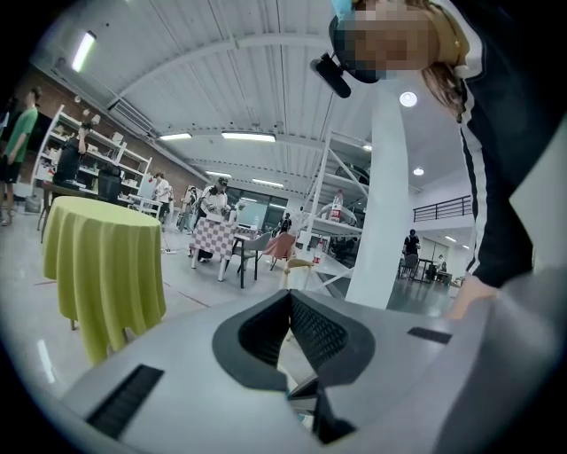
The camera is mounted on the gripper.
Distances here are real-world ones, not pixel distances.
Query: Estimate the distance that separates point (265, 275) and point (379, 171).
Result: distance from point (265, 275) to point (379, 171) is roughly 2.31 m
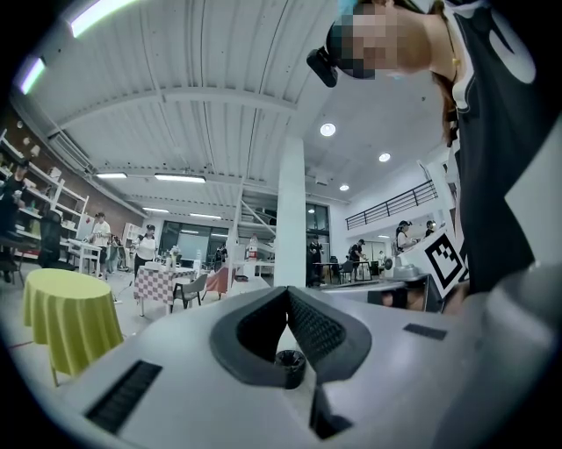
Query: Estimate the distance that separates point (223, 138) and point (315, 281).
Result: distance from point (223, 138) to point (315, 281) is roughly 3.41 m
